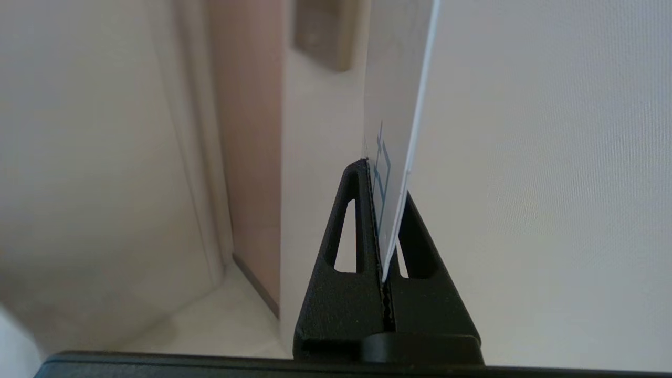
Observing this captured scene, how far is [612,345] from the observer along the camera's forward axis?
22.9 centimetres

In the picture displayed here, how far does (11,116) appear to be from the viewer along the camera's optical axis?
48.1 cm

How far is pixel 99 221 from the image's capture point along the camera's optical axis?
2.178 feet

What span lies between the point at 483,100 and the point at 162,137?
0.637 metres

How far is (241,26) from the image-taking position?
54.2cm

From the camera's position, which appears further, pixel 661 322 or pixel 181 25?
pixel 181 25

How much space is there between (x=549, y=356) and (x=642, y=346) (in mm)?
71

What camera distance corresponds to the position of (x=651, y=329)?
0.206m

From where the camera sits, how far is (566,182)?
7.88 inches

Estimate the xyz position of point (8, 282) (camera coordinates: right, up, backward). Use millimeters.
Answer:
(-600, -169, -607)

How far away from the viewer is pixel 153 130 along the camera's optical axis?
64.6cm

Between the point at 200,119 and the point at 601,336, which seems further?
the point at 200,119

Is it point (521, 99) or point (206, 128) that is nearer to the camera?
point (521, 99)

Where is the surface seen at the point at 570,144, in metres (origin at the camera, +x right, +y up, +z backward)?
(0.135, 0.027, -0.189)

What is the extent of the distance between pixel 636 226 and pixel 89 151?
728 mm

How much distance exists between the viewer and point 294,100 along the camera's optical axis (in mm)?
375

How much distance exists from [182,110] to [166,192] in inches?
7.55
